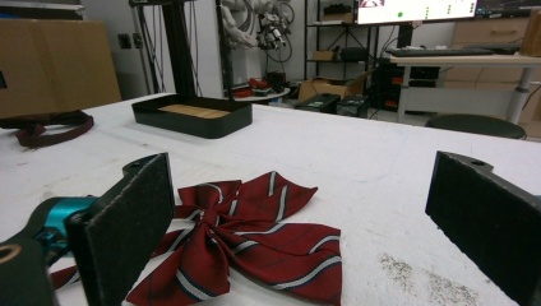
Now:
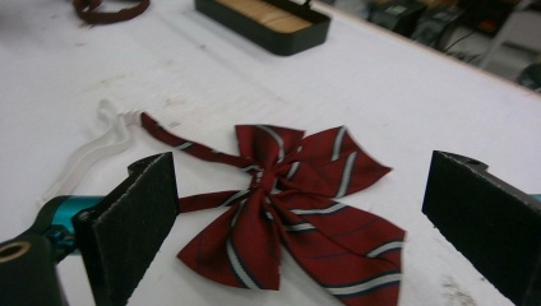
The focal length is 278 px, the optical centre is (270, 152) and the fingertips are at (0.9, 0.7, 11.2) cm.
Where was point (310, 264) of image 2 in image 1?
[258, 271]
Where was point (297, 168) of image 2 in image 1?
[237, 205]
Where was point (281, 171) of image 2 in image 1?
[222, 209]
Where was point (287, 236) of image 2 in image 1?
[233, 253]
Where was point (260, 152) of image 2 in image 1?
[202, 200]
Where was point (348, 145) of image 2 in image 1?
[280, 182]
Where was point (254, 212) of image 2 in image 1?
[200, 241]
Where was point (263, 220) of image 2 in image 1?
[209, 245]
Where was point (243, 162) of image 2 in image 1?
[186, 210]
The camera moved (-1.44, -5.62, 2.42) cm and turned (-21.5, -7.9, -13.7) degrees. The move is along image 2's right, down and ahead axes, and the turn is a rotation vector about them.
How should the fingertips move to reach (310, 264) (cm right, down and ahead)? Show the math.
Match in image 1: (258, 271)
Lens distortion: small
With the camera's turn undone = (258, 271) rotated by (21.5, 7.9, 13.7) degrees = (282, 160)
Parallax in y = 160 - 264 = -104 px
Pixels from centre = 160 - 152 = 8 px
Depth = (focal length · move down - pixels from centre · move ahead) / parallax = (278 · (-5.62) - 8 · 2.42) / (-104) = (-1562.36 - 19.36) / (-104) = -1581.72 / (-104) = 15.2 cm
Right of the camera = (x - centre x) · depth / focal length = (310 - 270) · 15.2 / 278 = 2.2 cm
Down from the camera = (y - centre y) · depth / focal length = (264 - 152) · 15.2 / 278 = 6.1 cm
Offset = (right, down, depth) - fingertips = (2.2, 6.1, 15.2) - (0.9, 0.7, 11.2) = (1.3, 5.4, 4.0) cm
Between the fingers? no
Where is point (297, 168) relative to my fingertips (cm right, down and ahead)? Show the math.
Match in image 1: (237, 205)
Lens distortion: small
With the camera's turn undone = (237, 205) rotated by (21.5, 7.9, 13.7) degrees = (277, 96)
Parallax in y = 96 - 168 = -72 px
Pixels from centre = 96 - 152 = -56 px
Depth = (focal length · move down - pixels from centre · move ahead) / parallax = (278 · (-5.62) - (-56) · 2.42) / (-72) = (-1562.36 - (-135.52)) / (-72) = -1426.84 / (-72) = 19.8 cm
Right of the camera = (x - centre x) · depth / focal length = (297 - 270) · 19.8 / 278 = 1.9 cm
Down from the camera = (y - centre y) · depth / focal length = (168 - 152) · 19.8 / 278 = 1.1 cm
Offset = (right, down, depth) - fingertips = (1.9, 1.1, 19.8) - (0.9, 0.7, 11.2) = (1.0, 0.4, 8.6) cm
Between the fingers? no
